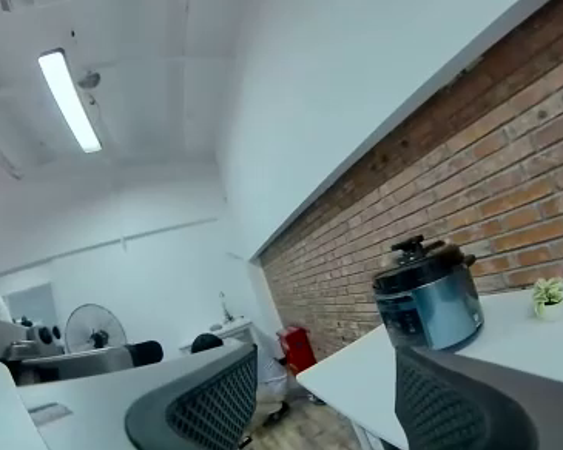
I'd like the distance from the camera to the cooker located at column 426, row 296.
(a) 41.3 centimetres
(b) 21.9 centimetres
(a)
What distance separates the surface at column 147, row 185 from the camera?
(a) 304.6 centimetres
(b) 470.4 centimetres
(a)
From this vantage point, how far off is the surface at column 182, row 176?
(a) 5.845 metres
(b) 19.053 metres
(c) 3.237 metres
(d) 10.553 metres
(c)
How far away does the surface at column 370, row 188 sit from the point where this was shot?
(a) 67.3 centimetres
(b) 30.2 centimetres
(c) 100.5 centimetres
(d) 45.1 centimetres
(c)
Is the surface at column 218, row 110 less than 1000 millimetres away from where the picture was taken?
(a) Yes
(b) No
(b)
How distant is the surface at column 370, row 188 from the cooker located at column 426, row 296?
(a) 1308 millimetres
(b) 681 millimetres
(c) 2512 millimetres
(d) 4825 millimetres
(b)
